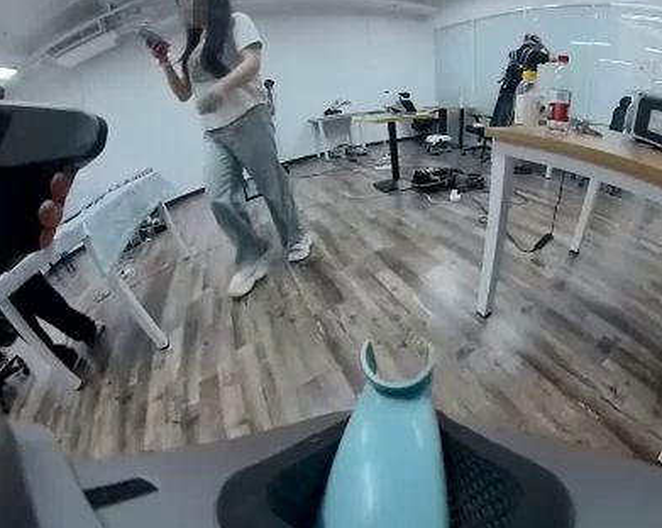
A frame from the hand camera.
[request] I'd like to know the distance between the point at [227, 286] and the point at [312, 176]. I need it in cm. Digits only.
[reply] 251.3
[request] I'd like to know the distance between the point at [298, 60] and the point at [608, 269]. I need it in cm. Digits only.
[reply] 534.4
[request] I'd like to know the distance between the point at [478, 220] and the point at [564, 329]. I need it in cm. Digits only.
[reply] 114.2
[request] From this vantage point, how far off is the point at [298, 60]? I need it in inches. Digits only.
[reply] 161.3
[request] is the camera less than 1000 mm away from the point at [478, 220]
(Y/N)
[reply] N
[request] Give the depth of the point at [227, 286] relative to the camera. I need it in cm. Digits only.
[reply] 171.7
